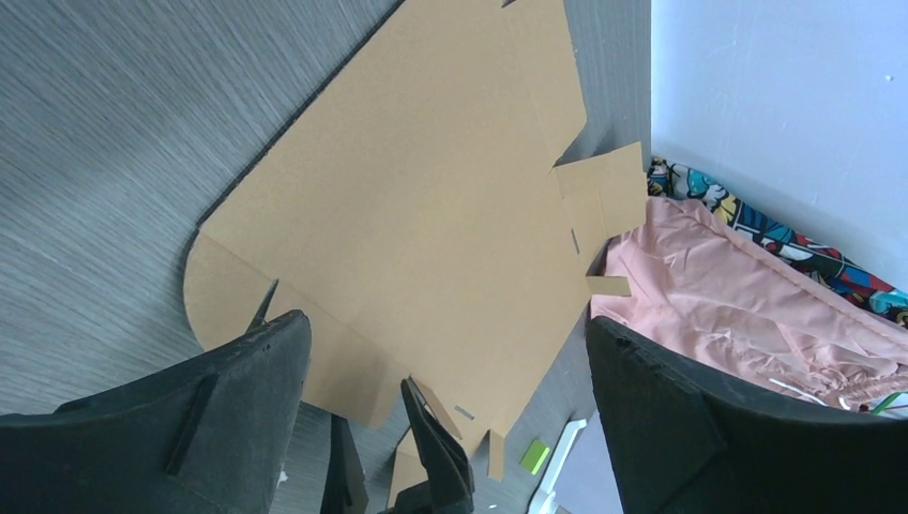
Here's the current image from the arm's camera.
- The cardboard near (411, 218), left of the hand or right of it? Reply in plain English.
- Relative to the end effector, the cardboard near (411, 218) falls on the left.
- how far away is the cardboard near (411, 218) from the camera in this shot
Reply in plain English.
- Seen from the camera, the cardboard near (411, 218) lies at a depth of 34.9 cm.
